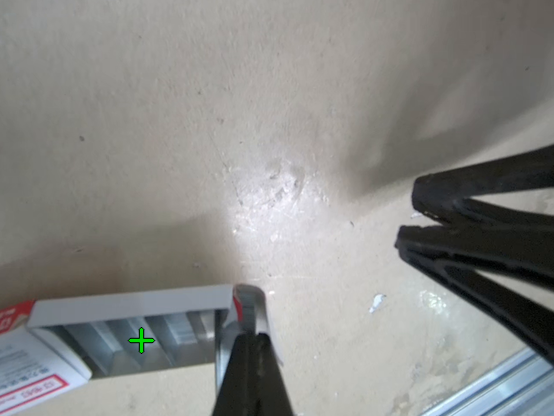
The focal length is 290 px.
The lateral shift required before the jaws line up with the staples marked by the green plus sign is 0.038 m to the left.
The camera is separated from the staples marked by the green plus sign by 0.101 m.
